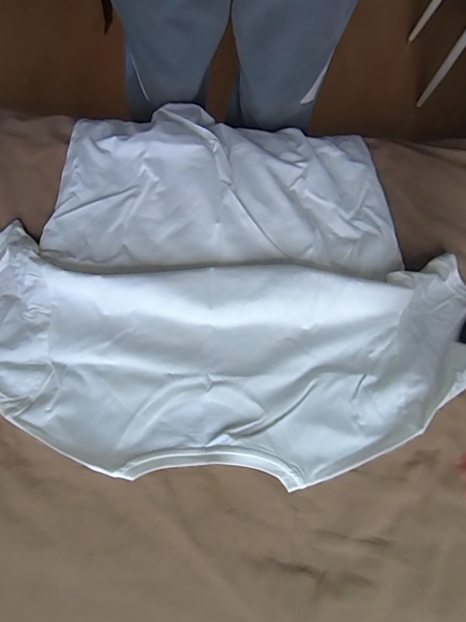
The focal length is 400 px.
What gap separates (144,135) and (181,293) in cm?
26.2

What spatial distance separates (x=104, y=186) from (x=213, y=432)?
39.2 centimetres

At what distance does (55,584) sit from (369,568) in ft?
1.114

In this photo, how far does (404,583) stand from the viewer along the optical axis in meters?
0.448

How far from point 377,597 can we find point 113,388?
0.377 metres

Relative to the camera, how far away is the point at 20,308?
52.4cm

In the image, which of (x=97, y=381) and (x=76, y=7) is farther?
(x=76, y=7)

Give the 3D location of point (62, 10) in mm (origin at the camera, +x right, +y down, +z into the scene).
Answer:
(-596, -1041, 1387)

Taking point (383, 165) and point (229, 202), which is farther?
point (383, 165)

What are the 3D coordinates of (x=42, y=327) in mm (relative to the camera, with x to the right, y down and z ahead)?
(-247, 21, 505)

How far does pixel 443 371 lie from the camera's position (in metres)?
0.531

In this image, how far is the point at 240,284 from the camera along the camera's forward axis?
0.527 metres

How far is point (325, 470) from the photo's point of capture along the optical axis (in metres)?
0.482

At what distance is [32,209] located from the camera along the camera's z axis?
578mm

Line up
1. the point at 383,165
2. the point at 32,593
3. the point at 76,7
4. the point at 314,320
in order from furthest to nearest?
the point at 76,7 > the point at 383,165 > the point at 314,320 > the point at 32,593

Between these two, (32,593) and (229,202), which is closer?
(32,593)

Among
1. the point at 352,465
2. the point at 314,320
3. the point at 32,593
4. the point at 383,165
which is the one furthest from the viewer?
the point at 383,165

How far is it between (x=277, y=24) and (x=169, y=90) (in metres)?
0.218

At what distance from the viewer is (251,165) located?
2.049 feet

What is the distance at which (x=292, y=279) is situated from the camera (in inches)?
20.87

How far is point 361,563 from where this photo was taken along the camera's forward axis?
0.453 meters

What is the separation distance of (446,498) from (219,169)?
0.522 metres

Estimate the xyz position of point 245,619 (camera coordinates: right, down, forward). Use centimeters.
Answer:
(1.2, 32.1, 41.3)
